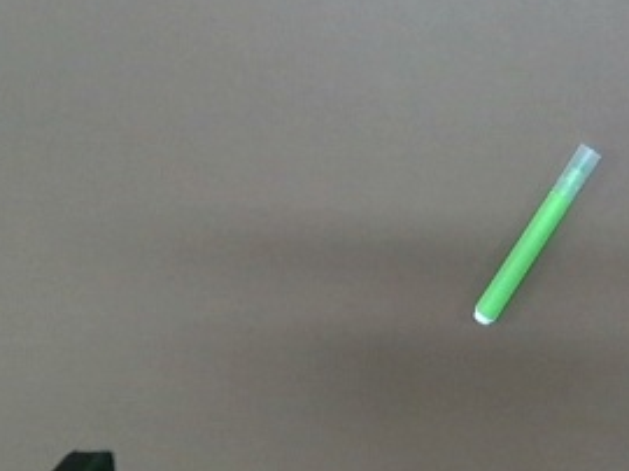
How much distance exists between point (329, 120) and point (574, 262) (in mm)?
181

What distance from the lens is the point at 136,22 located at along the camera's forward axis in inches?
23.21

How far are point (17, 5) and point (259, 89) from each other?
0.550 feet

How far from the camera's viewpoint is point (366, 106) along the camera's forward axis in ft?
1.873

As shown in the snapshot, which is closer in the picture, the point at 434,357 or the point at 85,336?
the point at 434,357

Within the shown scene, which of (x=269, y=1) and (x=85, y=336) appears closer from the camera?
(x=269, y=1)

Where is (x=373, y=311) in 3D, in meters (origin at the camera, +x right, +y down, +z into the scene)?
(0.040, 0.048, 0.599)

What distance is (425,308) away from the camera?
59.2cm

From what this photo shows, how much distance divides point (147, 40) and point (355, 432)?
0.290 m

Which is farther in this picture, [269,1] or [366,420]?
[366,420]

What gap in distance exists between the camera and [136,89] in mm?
599

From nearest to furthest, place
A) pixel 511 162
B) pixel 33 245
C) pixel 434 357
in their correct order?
pixel 511 162 < pixel 434 357 < pixel 33 245

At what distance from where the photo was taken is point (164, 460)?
2.137 ft

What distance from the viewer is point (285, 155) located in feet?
1.931

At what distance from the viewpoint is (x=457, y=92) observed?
55.7cm

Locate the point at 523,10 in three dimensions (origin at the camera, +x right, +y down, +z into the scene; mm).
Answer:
(129, -139, 538)

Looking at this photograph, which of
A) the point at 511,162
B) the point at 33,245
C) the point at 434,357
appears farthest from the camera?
the point at 33,245

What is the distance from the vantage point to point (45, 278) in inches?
25.20

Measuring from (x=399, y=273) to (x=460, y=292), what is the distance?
0.134 feet

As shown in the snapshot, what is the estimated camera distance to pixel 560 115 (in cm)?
54.8

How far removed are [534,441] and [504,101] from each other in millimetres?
225

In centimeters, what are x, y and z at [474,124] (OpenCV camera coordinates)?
(10.1, -7.0, 56.0)
